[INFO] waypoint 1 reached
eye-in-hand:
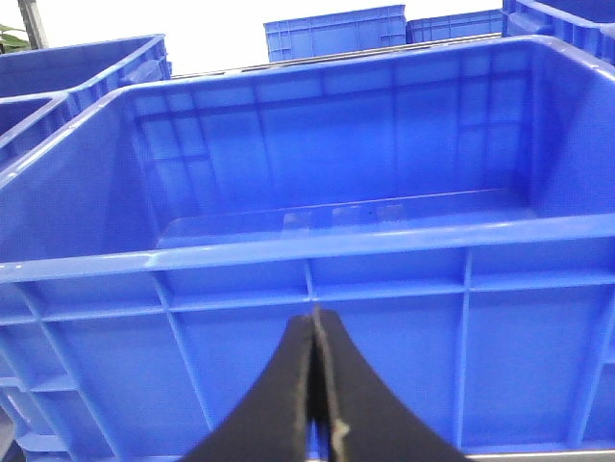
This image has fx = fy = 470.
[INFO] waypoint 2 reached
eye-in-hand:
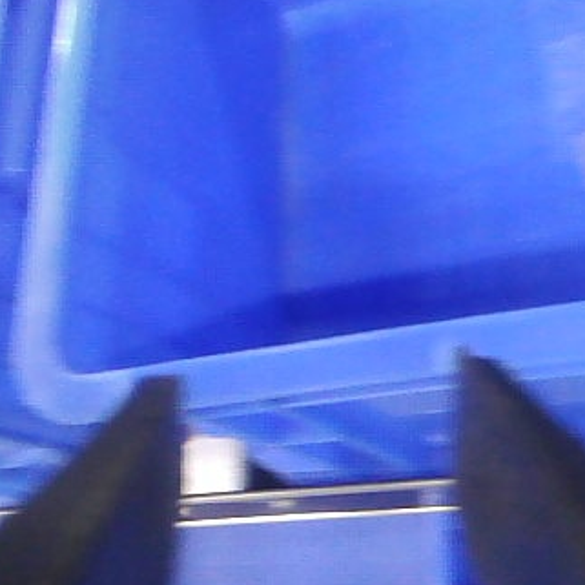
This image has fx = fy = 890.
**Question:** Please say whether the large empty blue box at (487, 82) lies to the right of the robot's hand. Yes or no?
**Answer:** Yes.

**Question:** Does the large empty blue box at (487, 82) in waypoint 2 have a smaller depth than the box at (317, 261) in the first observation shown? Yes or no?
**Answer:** No.

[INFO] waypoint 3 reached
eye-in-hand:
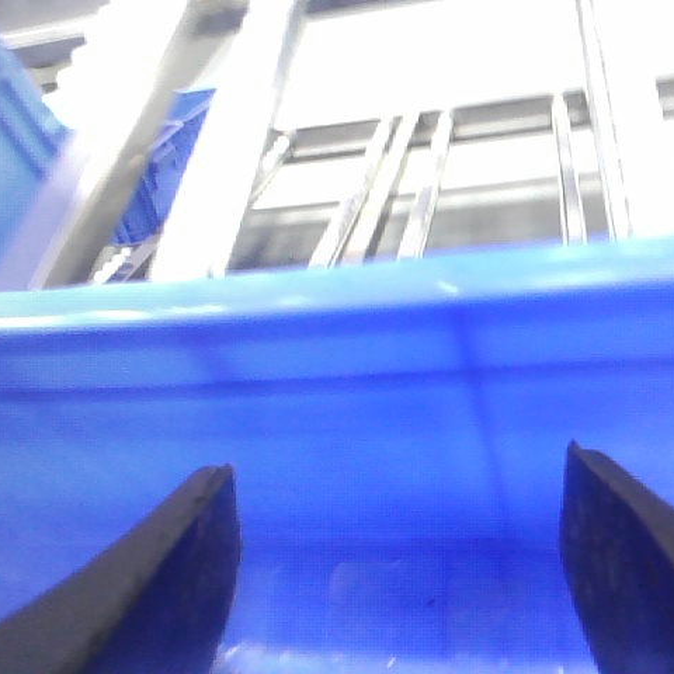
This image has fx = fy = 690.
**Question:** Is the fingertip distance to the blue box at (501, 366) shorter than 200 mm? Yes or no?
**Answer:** Yes.

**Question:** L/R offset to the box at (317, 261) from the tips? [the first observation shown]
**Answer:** Right by 3 mm.

